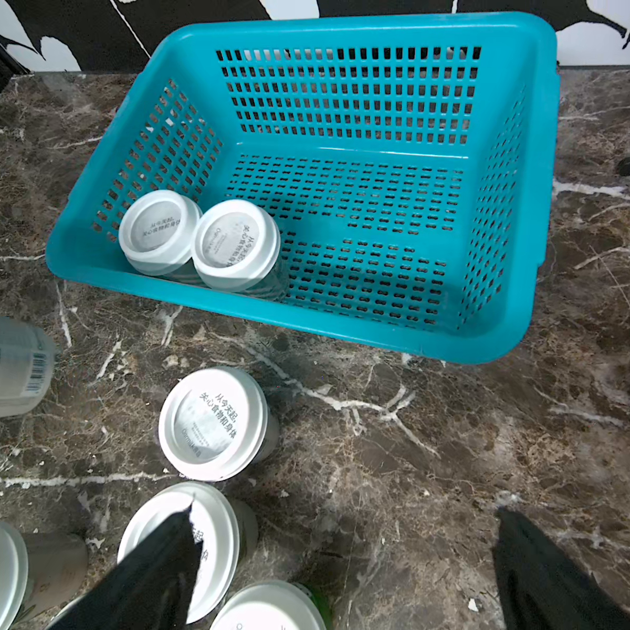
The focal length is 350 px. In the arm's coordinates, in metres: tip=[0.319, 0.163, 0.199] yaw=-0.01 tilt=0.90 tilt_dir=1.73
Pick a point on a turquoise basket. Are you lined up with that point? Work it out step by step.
Turquoise basket: at (378, 127)
Where the gripper would land if it went straight down: (393, 504)
Error right in the picture ≈ 0.005 m, after correcting for the viewing angle (in raw pixels, the point is left of the landing spot)
Error up in the picture ≈ 0.323 m
Picture right, in the arm's axes = (cos(yaw), sin(yaw)) = (cos(-0.01), sin(-0.01)) = (1.000, -0.010)
Picture up, in the arm's axes = (-sin(yaw), cos(yaw)) = (0.010, 1.000)
Move = error right × picture right + error up × picture up = 0.005 × (1.000, -0.010) + 0.323 × (0.010, 1.000) = (0.008, 0.323) m
Goal = tip + move = (0.319, 0.163) + (0.008, 0.323) = (0.327, 0.486) m
Distance to move = √(0.008² + 0.323²) = 0.323 m
Lined up (within 0.02 m)? 0.323 ≥ 0.02, so no
